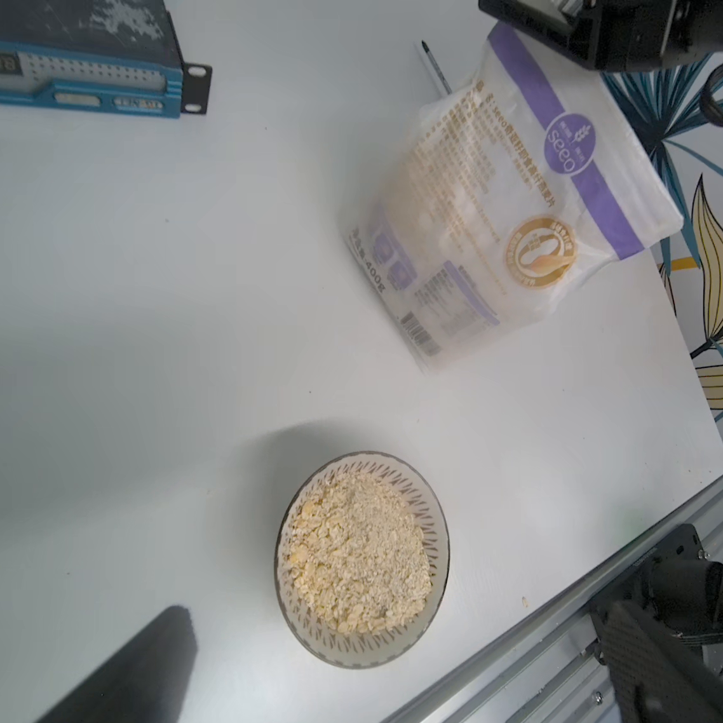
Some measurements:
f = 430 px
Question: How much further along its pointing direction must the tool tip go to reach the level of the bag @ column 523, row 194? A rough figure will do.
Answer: The fingertips would draw even with the bag @ column 523, row 194 after a forward move of 21 cm.

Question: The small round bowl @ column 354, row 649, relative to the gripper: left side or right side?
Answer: The lateral correction needed for the small round bowl @ column 354, row 649 is to the left.

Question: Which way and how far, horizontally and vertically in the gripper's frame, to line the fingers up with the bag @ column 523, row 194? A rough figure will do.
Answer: To line the gripper up with the bag @ column 523, row 194 in its own frame, it should move 8 cm to the right and 7 cm up.

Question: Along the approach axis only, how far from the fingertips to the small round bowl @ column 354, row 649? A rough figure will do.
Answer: The axial distance from the jaws to the small round bowl @ column 354, row 649 is 9 cm.

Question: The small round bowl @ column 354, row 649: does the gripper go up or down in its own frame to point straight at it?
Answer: To aim directly at the small round bowl @ column 354, row 649, the end effector must shift, in its own frame, down.

